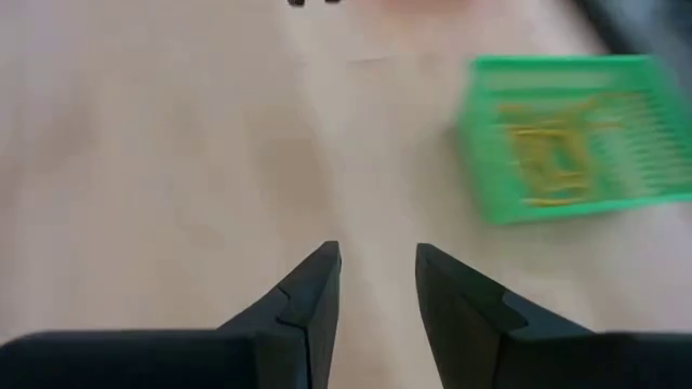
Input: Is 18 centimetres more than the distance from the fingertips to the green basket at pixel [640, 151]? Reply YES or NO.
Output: NO
